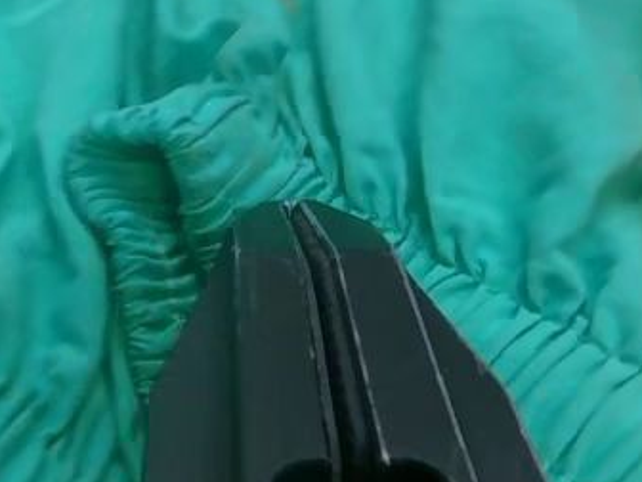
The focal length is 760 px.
| camera depth of the point at <398, 262> | 78 millimetres |
| the point at <41, 138> range from camera | 103 millimetres |
| the point at <591, 444> z-depth | 85 millimetres |
| estimated 3D distance, the point at <193, 178> to the point at <537, 331> | 46 millimetres |
